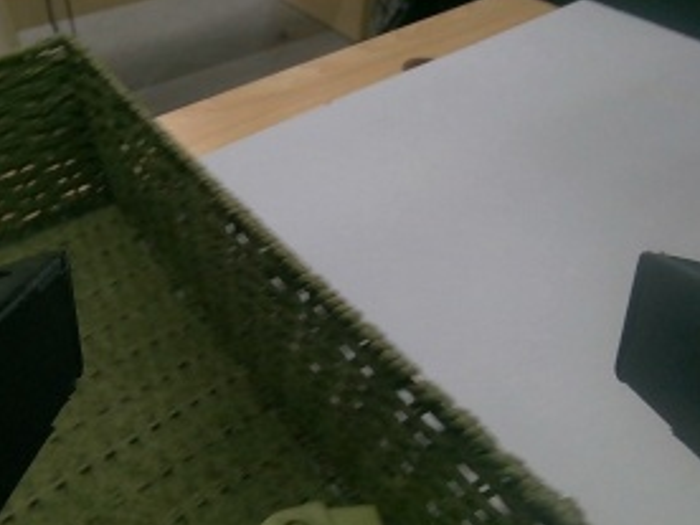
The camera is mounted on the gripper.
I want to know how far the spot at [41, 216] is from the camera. 35.5 cm.
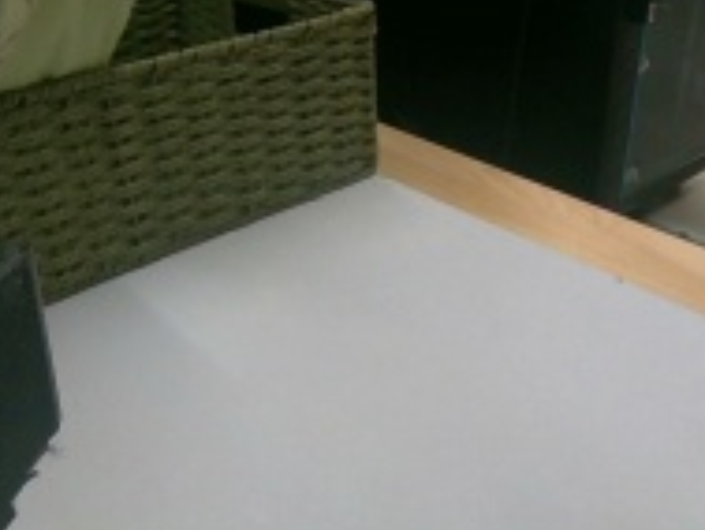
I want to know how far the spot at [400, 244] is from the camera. 50.7 cm.
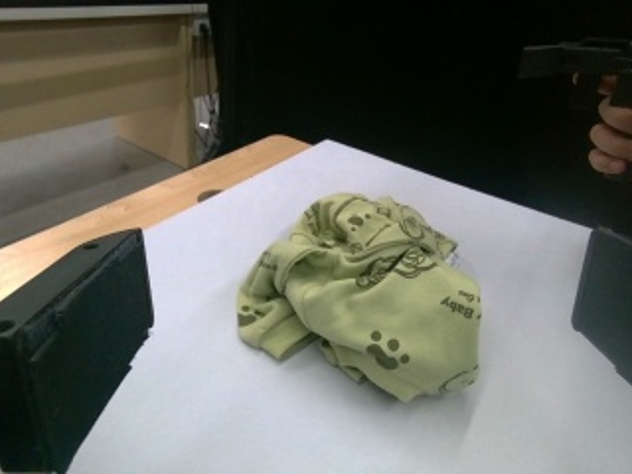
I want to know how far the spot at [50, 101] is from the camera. 136.5 cm.
